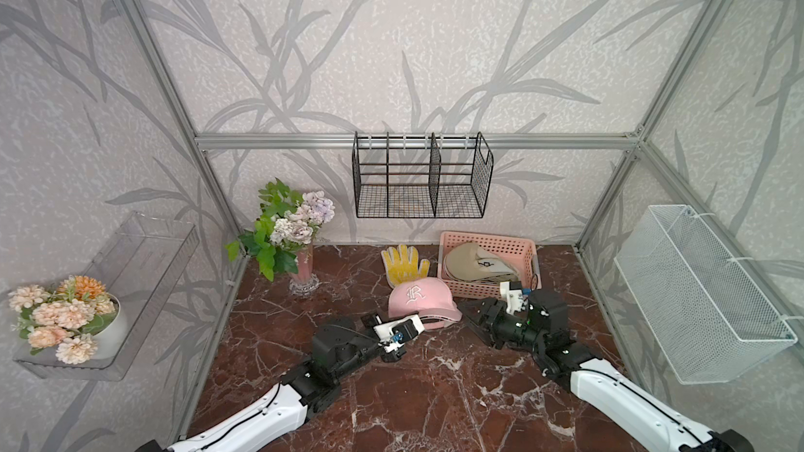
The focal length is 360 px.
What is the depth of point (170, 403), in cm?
89.6
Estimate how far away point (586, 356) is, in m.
0.600
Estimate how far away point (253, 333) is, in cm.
101.3
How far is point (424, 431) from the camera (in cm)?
84.3
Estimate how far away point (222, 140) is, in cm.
95.0
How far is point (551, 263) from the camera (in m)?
1.190
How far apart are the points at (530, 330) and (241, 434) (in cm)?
51.8
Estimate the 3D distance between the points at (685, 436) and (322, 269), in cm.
96.9
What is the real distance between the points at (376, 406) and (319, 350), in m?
0.401
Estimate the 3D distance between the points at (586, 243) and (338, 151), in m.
0.892
